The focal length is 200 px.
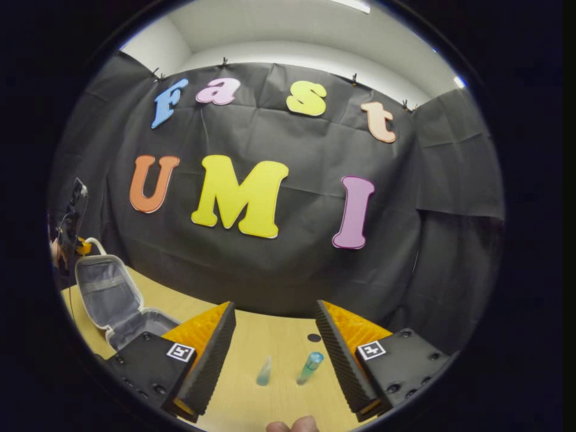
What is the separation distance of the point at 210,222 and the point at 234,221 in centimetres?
10.6

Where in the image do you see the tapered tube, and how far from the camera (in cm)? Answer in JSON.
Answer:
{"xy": [264, 372], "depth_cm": 30.3}

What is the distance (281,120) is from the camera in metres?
0.801

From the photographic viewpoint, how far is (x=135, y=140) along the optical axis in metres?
0.795

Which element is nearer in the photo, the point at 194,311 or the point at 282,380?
the point at 282,380

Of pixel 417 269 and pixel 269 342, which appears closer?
pixel 269 342

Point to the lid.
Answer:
[104, 288]

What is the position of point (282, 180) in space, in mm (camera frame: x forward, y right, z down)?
(778, -18, -161)

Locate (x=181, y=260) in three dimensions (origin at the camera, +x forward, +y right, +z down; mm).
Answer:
(768, -475, 217)

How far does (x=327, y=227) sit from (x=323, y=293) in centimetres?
32.8

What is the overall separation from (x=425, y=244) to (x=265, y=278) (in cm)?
84.4

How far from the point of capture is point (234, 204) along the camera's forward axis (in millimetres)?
765

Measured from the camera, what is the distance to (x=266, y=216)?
30.16 inches

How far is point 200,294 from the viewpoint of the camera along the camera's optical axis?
2.533 ft

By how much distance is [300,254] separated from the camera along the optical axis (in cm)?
76.5

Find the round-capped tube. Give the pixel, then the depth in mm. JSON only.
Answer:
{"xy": [309, 366], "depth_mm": 311}

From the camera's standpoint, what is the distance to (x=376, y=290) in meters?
0.819

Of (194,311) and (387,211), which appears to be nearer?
(194,311)

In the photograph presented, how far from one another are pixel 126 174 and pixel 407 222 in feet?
4.978

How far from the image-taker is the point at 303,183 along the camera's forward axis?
782 mm
